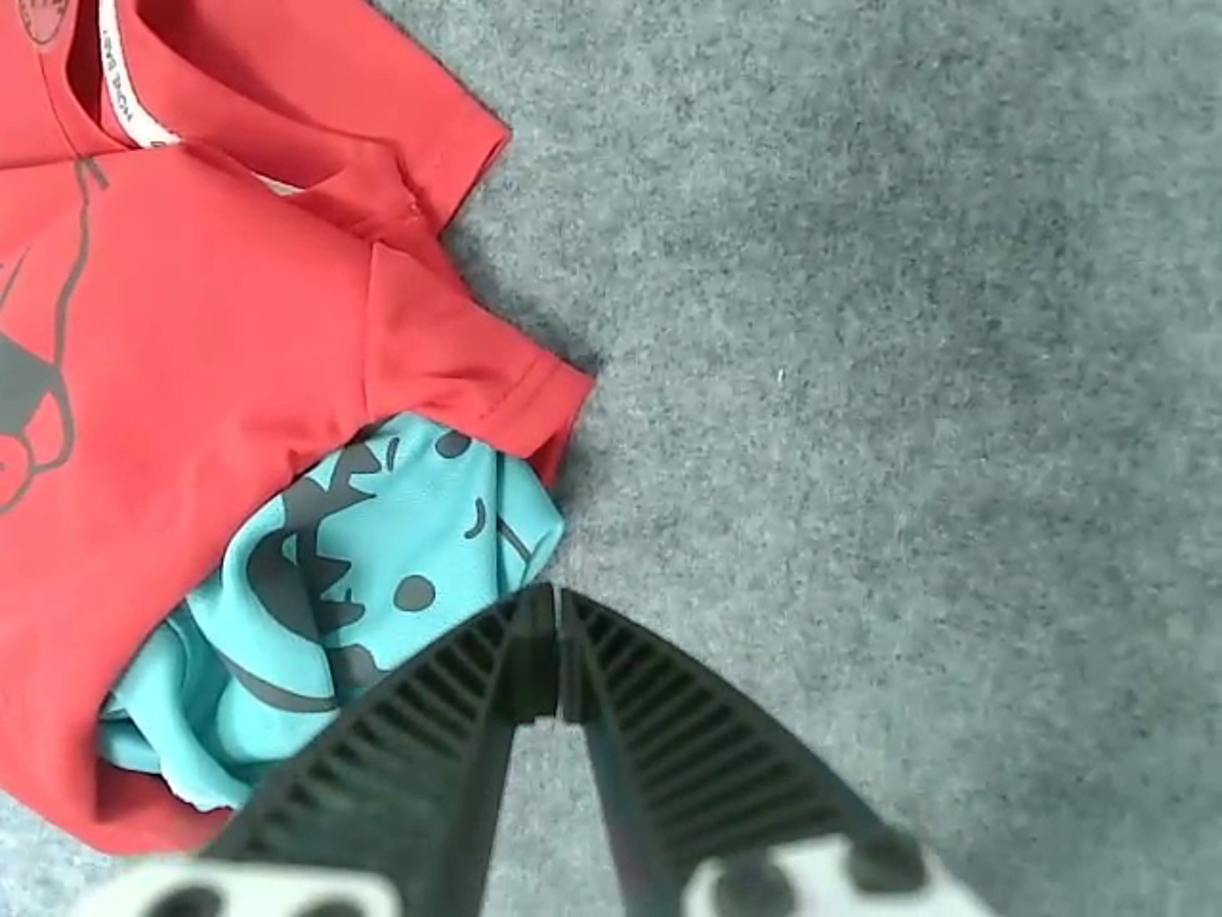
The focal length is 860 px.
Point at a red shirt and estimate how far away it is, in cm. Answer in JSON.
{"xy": [212, 365], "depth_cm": 21.2}
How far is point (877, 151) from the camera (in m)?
0.238
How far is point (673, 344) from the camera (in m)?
0.248
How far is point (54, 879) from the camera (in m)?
0.287
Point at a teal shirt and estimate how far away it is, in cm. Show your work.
Position in the image: (365, 595)
Edges: (113, 763), (508, 456)
Span in the image = √((508 − 113)² + (763 − 456)²) = 500 px
Real span ≈ 12.4 cm
Distance from the camera = focal length × real span ÷ span in the image = 860 × 12.4 ÷ 500 = 21.3 cm
